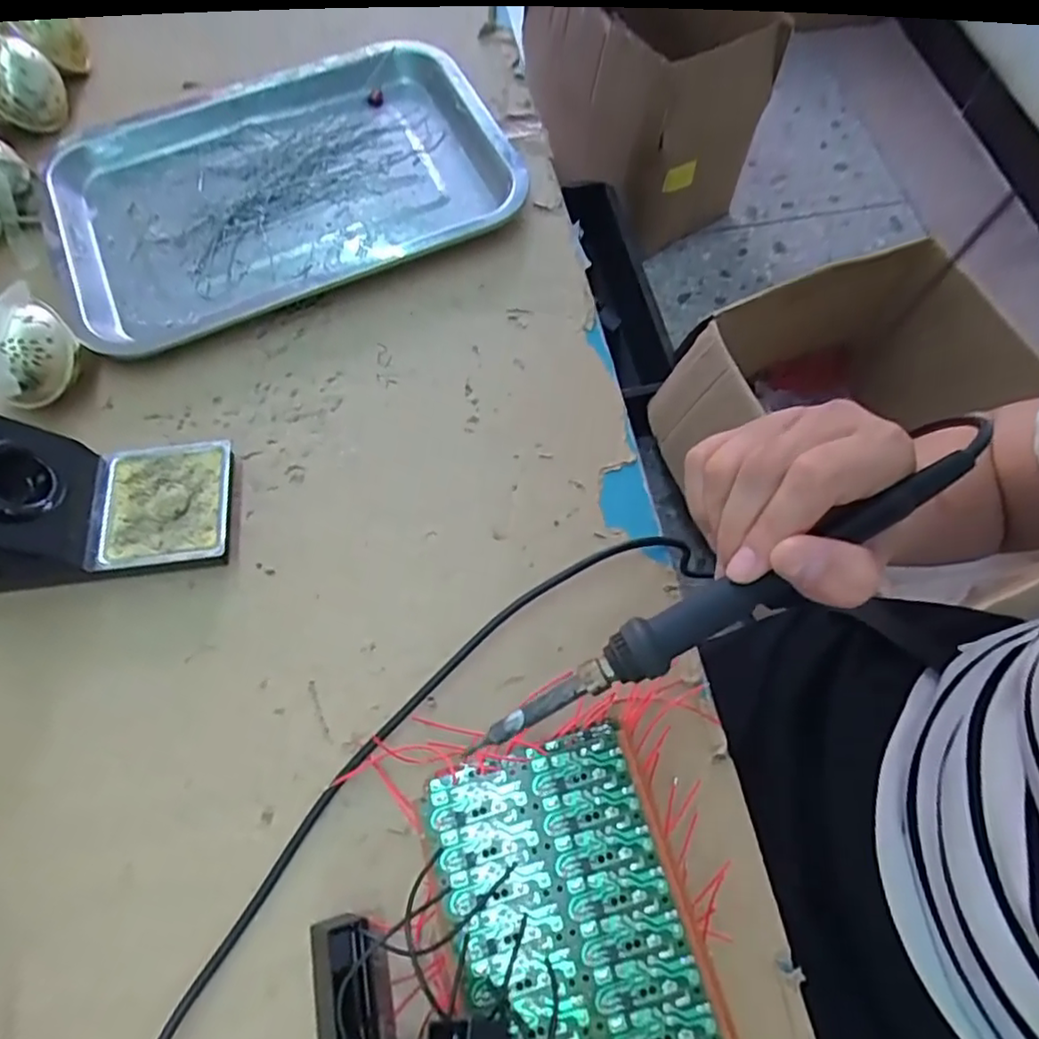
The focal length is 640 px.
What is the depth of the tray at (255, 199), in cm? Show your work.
Edges: (54, 263), (493, 117)
True span ≈ 32.5 cm
Span in the image = √((493 − 54)² + (263 − 117)²) = 463 px
Distance from the camera = focal length × true span / span in the image = 640 × 32.5 / 463 = 44.9 cm
